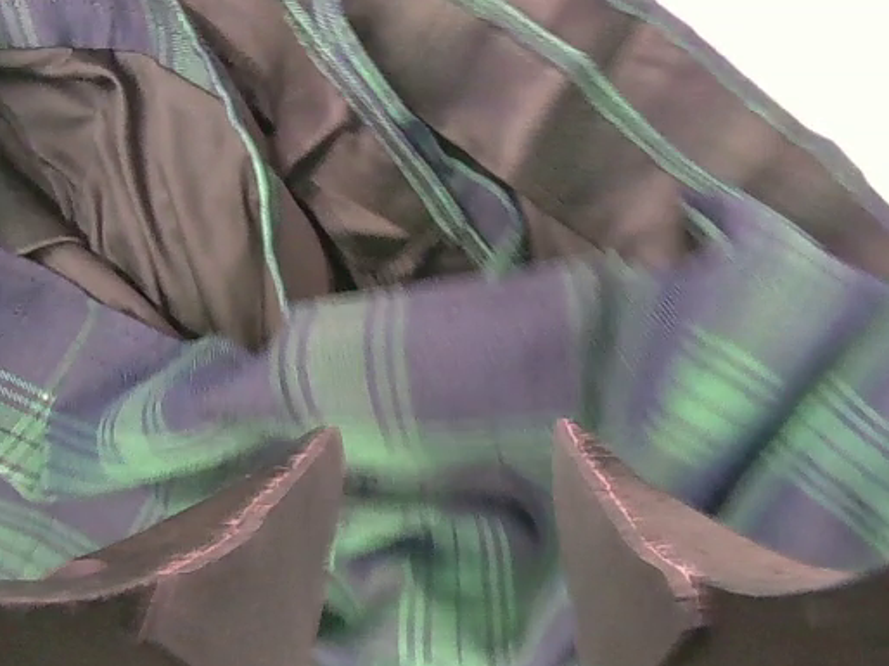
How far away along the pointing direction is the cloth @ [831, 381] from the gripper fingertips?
0.064 m
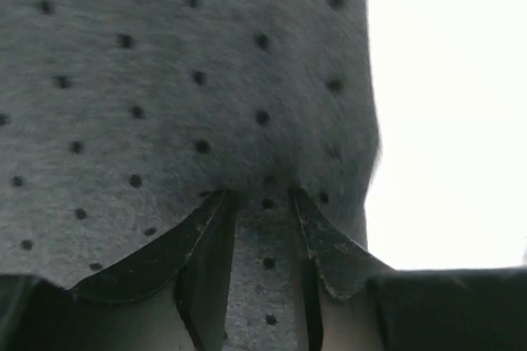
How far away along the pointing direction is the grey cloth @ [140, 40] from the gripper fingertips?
0.021 m
